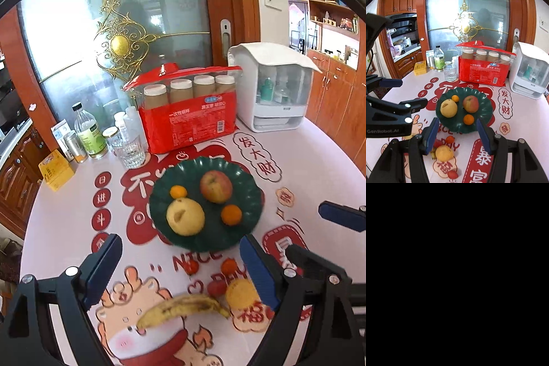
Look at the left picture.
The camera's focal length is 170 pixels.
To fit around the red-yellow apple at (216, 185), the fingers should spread 6.8 centimetres.
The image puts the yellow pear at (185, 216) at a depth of 29.6 centimetres.
